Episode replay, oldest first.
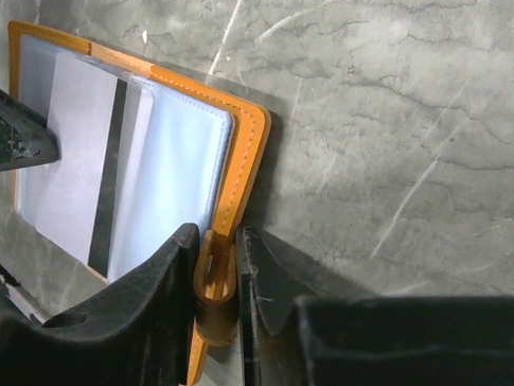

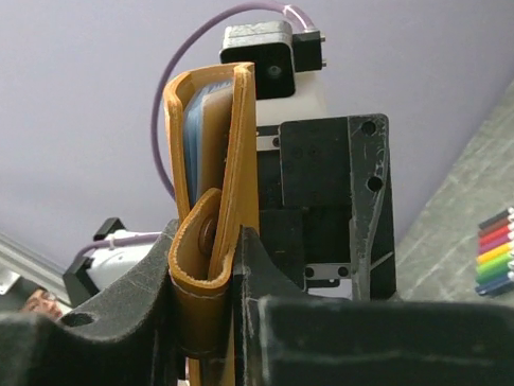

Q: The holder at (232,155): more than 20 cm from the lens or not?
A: no
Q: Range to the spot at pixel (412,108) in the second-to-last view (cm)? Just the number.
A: 11.4
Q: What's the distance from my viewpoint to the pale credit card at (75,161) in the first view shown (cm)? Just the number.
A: 19.5
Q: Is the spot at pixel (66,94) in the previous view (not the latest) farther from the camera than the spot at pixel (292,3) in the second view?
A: no
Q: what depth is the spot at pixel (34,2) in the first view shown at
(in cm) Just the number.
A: 21.7
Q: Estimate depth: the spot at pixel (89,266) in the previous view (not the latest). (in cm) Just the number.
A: 20.8
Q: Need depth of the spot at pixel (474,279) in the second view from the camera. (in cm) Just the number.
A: 52.9
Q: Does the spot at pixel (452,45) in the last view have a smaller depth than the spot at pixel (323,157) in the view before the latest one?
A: no
